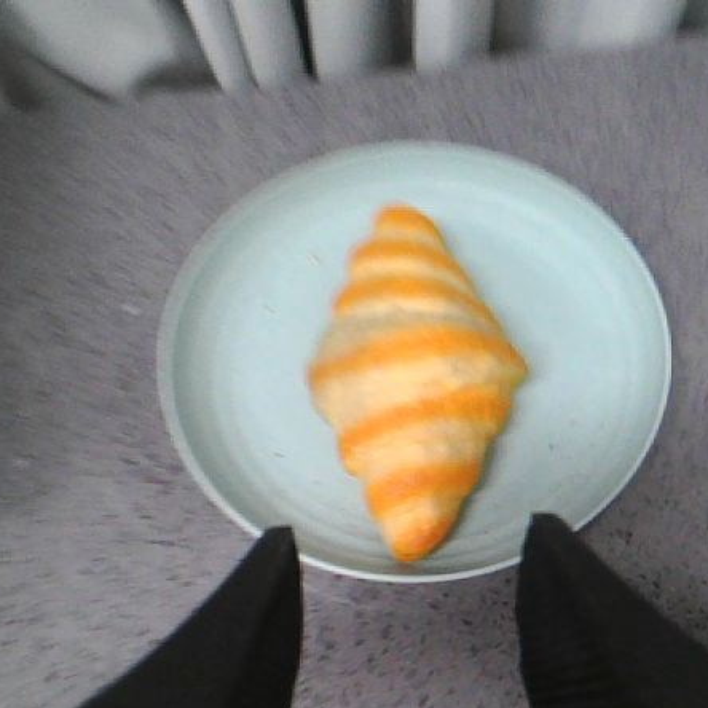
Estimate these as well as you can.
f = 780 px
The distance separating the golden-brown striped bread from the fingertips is 17.5 centimeters.
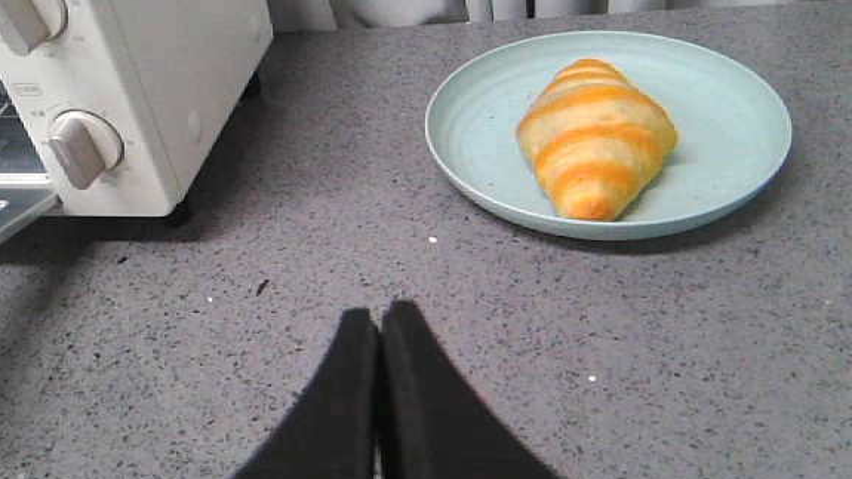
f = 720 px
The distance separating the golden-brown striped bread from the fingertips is 28.6 centimeters.
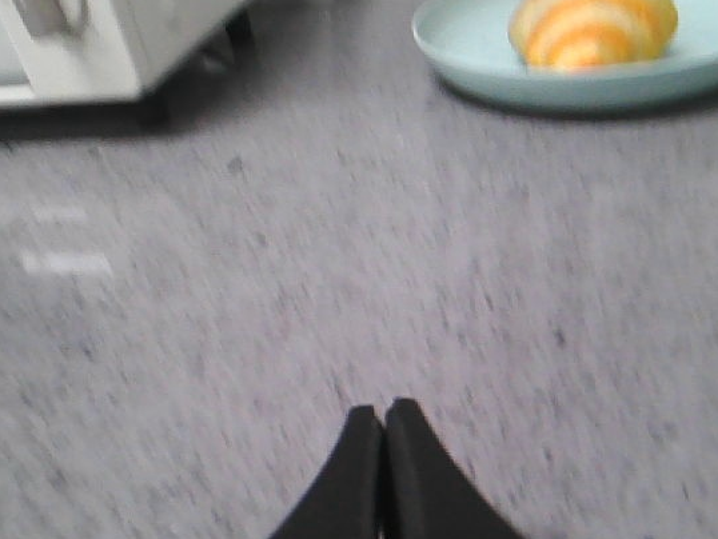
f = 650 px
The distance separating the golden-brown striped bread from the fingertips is 27.3 centimeters.
